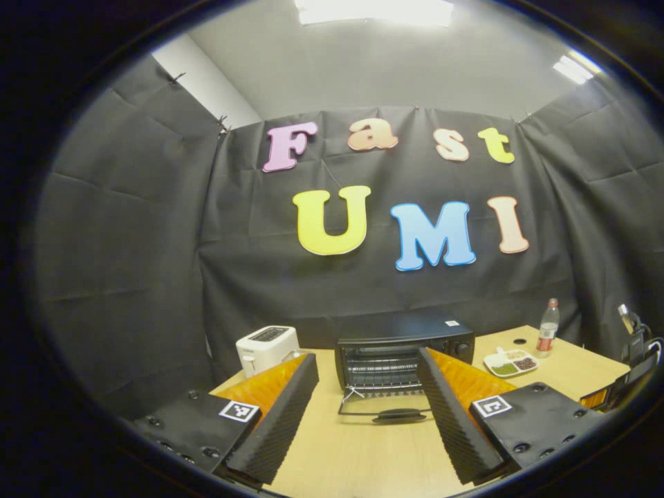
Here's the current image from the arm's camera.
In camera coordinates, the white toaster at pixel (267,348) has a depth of 540 millimetres.
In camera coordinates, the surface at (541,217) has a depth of 744 millimetres.
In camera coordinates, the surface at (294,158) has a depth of 1064 millimetres.
